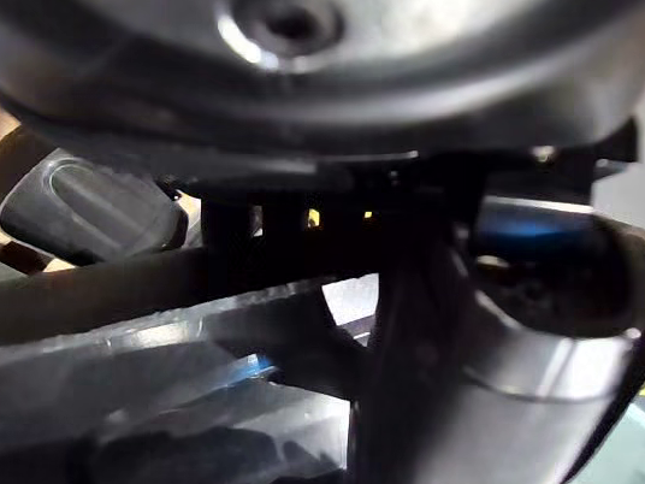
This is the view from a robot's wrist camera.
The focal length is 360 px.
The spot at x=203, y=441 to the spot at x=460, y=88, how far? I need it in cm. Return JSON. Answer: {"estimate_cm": 9.9}
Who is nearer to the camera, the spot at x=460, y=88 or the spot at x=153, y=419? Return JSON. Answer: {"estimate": "spot at x=460, y=88"}
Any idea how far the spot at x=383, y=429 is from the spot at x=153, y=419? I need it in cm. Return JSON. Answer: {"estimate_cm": 5.8}
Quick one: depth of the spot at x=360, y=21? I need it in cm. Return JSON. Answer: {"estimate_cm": 4.5}
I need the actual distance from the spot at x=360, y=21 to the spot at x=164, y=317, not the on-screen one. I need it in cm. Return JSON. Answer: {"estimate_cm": 6.8}
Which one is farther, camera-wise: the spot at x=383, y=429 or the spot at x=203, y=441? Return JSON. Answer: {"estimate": "spot at x=203, y=441"}
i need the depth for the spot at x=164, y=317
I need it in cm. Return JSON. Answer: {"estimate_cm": 8.0}
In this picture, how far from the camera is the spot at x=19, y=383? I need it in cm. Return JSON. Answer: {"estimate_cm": 8.0}
